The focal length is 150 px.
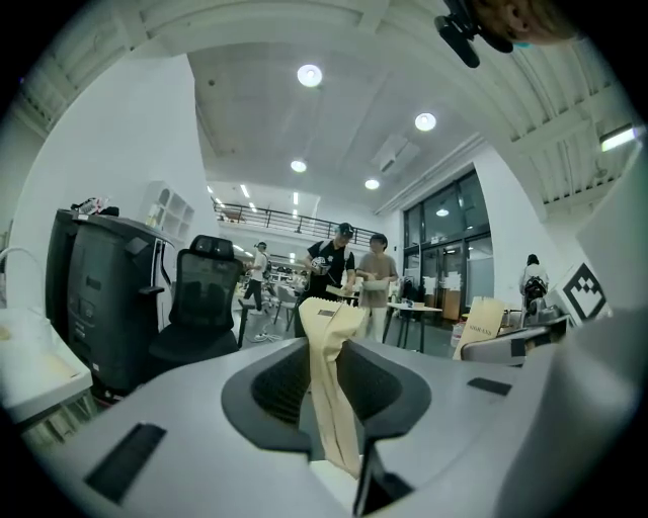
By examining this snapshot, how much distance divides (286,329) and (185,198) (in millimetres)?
2973

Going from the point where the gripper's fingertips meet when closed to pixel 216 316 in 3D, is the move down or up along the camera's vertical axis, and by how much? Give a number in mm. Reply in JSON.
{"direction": "down", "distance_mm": 376}

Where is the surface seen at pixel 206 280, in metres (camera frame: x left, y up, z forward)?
(0.902, -0.158, 1.015)

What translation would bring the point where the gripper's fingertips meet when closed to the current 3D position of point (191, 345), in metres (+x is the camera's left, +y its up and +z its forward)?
(0.774, -0.448, 0.554)

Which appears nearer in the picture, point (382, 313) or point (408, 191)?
point (382, 313)

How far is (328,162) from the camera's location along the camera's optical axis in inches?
198.01

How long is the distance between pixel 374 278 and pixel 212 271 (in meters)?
1.714

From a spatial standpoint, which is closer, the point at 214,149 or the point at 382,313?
the point at 382,313

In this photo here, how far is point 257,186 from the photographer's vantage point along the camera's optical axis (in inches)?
232.89

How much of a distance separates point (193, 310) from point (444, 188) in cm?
658.0

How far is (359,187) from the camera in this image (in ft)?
19.754

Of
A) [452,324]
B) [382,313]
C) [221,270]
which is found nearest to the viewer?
[221,270]

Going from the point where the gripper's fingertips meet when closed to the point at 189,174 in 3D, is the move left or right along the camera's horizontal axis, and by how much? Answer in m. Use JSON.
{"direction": "left", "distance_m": 2.394}

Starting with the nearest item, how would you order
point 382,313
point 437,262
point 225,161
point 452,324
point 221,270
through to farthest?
point 221,270 < point 382,313 < point 452,324 < point 437,262 < point 225,161

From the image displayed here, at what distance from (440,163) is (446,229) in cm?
203.9

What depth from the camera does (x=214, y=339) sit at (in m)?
0.818

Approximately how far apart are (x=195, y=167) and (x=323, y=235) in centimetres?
505.3

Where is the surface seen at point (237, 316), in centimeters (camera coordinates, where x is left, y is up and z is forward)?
(175.5, -115.4, 282.1)

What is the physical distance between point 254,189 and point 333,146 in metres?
3.801

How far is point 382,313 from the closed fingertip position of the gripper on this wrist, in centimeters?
199.2

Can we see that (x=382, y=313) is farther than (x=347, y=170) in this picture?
No

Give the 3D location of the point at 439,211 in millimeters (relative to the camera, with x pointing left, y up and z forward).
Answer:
(-3951, 1637, 4291)

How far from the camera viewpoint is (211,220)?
3.198m

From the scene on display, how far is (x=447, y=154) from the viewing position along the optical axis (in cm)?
320.5

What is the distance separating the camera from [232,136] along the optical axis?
158.03 inches

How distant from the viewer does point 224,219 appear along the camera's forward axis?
5.769 meters

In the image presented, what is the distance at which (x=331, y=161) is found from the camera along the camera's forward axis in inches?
195.17
